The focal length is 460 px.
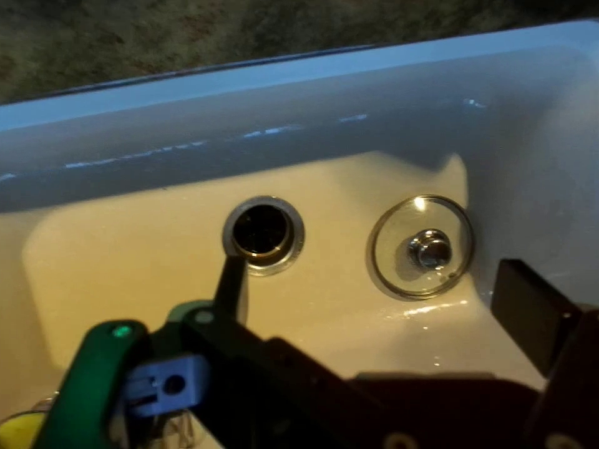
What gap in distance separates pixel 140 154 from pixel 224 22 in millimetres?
263

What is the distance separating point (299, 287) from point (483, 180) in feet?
0.976

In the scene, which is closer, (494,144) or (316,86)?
(316,86)

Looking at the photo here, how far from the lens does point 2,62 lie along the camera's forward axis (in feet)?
1.042

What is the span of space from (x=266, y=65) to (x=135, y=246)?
0.328m

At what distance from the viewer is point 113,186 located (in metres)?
0.561

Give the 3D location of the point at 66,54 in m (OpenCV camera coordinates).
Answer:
(-0.168, -0.123, 0.326)

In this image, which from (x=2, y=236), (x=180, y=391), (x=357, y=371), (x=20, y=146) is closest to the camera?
(x=180, y=391)

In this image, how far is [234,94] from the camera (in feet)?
1.305

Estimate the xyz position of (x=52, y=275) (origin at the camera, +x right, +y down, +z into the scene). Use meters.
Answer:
(-0.315, 0.065, 0.573)

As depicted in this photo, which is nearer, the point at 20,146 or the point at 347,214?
the point at 20,146

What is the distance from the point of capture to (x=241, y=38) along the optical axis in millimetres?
349

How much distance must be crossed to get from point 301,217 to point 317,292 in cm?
11.3

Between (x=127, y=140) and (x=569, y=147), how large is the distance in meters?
0.496

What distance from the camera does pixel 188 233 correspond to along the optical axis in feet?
1.956

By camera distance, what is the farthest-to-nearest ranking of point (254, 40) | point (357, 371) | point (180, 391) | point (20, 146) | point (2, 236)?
point (357, 371) > point (2, 236) > point (20, 146) > point (254, 40) > point (180, 391)

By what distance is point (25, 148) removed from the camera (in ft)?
1.476

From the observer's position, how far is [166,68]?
343mm

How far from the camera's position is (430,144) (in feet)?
2.059

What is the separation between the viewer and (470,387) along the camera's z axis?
94 mm

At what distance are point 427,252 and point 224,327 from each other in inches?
22.97

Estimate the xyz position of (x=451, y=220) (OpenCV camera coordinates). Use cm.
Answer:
(21.6, -0.6, 66.1)

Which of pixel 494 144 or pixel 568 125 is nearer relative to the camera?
pixel 568 125
